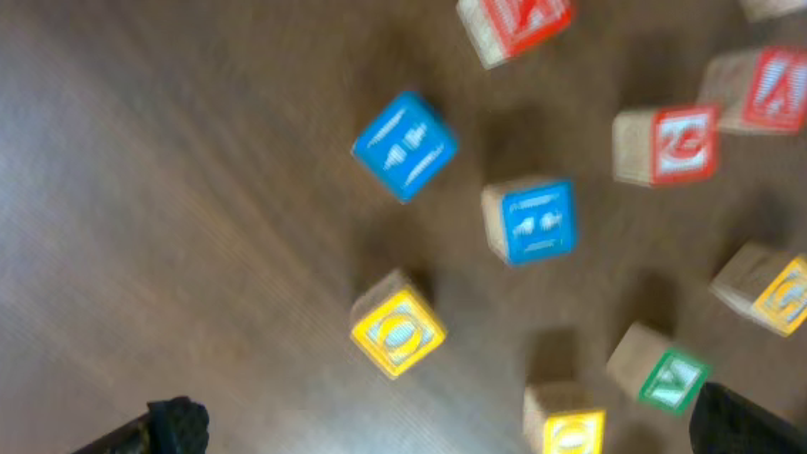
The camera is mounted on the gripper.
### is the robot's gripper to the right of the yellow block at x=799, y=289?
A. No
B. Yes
A

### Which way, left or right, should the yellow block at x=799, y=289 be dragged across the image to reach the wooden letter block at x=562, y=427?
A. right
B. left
B

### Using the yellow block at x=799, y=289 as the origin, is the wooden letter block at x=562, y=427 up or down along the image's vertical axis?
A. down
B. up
A

